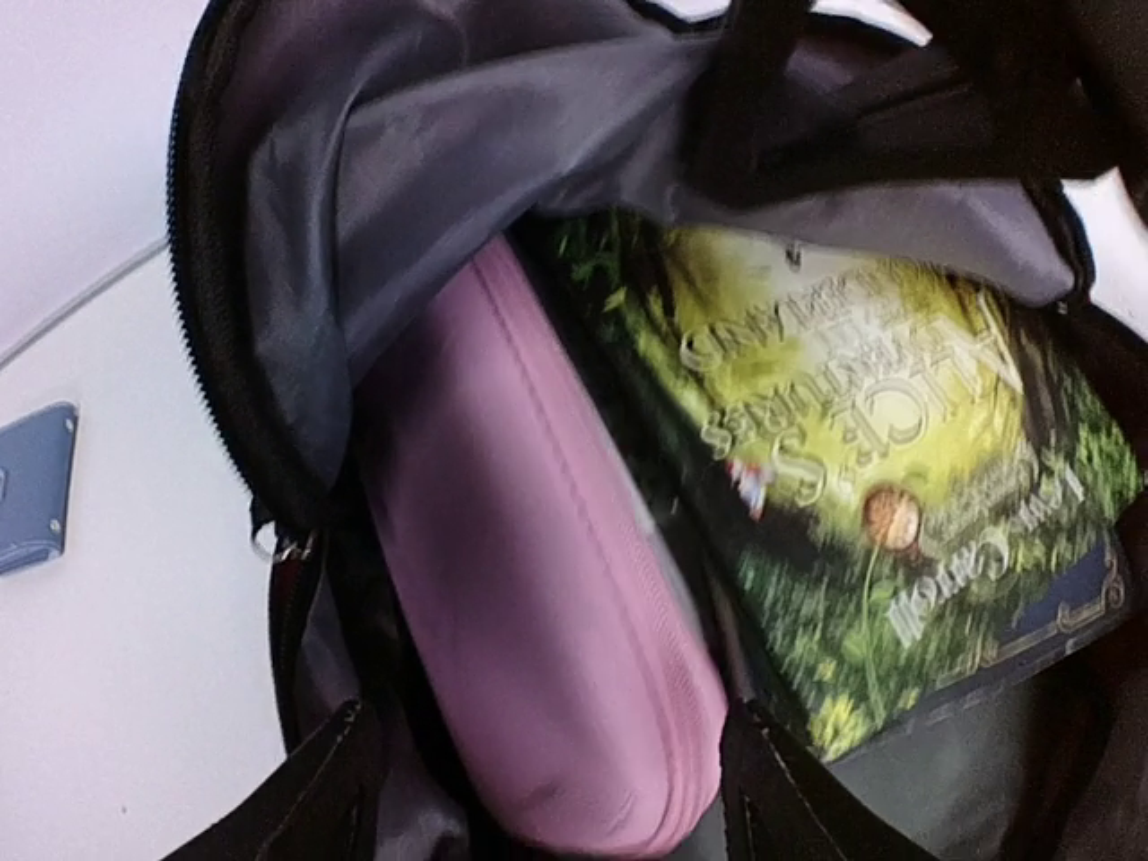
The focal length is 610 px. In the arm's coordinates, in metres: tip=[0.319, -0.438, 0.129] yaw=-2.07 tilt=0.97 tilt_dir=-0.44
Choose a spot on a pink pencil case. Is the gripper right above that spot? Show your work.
Pink pencil case: pixel (576, 682)
Where the gripper would land: (573, 731)
Error right in the picture ≈ 0.001 m
Error up in the picture ≈ 0.011 m
Picture right, in the arm's axes = (cos(yaw), sin(yaw)) = (cos(-2.07), sin(-2.07)) = (-0.479, -0.878)
Picture up, in the arm's axes = (-sin(yaw), cos(yaw)) = (0.878, -0.479)
Move = error right * picture right + error up * picture up = 0.001 * (-0.479, -0.878) + 0.011 * (0.878, -0.479) = (0.009, -0.006) m
Goal = tip + move = (0.319, -0.438) + (0.009, -0.006) = (0.328, -0.444) m
Distance to move = sqrt(0.009^2 + (-0.006)^2) = 0.011 m
Lined up (within 0.02 m)? 0.011 < 0.02, so yes
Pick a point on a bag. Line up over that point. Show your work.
Bag: pixel (356, 142)
Where the gripper would land: (573, 731)
Error right in the picture ≈ -0.032 m
Error up in the picture ≈ 0.088 m
Picture right, in the arm's axes = (cos(yaw), sin(yaw)) = (cos(-2.07), sin(-2.07)) = (-0.479, -0.878)
Picture up, in the arm's axes = (-sin(yaw), cos(yaw)) = (0.878, -0.479)
Move = error right * picture right + error up * picture up = -0.032 * (-0.479, -0.878) + 0.088 * (0.878, -0.479) = (0.093, -0.014) m
Goal = tip + move = (0.319, -0.438) + (0.093, -0.014) = (0.412, -0.452) m
Distance to move = sqrt(0.093^2 + (-0.014)^2) = 0.094 m
Lined up to begin with (within 0.02 m)? 0.094 >= 0.02, so no
